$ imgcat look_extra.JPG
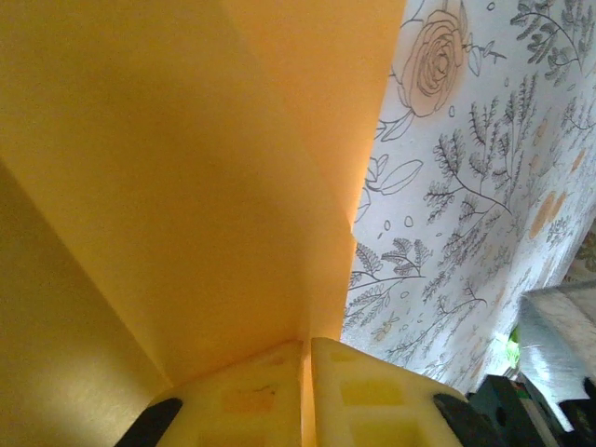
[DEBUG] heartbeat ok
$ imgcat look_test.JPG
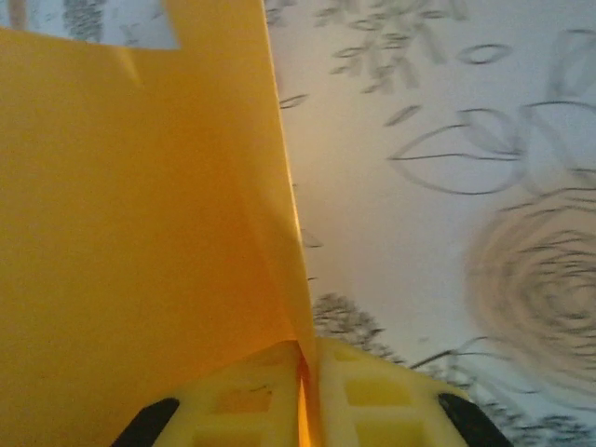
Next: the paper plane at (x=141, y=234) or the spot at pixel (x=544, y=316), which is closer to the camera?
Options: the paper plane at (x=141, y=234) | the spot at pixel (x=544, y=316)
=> the spot at pixel (x=544, y=316)
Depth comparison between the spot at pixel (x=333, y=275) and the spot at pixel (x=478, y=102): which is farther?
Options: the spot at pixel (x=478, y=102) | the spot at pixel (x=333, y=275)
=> the spot at pixel (x=333, y=275)
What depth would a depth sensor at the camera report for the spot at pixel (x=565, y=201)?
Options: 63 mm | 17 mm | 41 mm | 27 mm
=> 63 mm
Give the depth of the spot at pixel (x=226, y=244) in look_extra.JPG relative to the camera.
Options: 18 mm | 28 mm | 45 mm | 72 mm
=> 72 mm
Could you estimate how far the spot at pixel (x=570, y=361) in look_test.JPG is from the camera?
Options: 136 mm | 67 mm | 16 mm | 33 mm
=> 67 mm
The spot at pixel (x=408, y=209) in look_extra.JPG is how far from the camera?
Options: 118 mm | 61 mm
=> 118 mm
